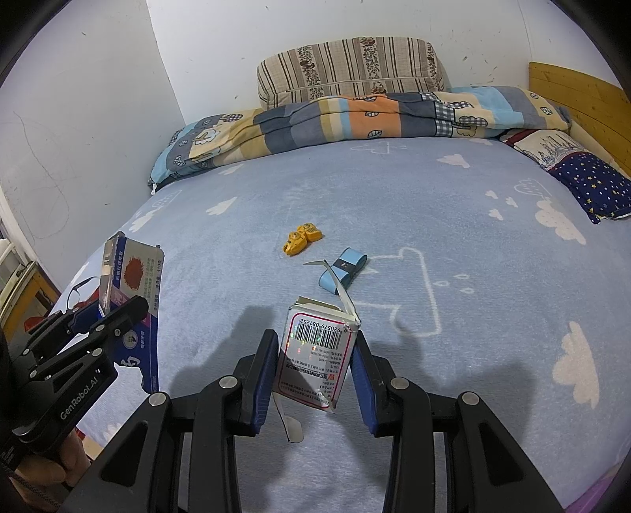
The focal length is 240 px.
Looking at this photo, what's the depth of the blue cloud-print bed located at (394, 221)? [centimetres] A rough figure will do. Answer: 34 centimetres
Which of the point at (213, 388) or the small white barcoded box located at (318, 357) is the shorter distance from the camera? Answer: The point at (213, 388)
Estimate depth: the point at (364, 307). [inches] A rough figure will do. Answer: 10 inches
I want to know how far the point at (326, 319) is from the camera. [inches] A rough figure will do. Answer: 4 inches
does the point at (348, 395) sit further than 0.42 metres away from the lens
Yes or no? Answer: No
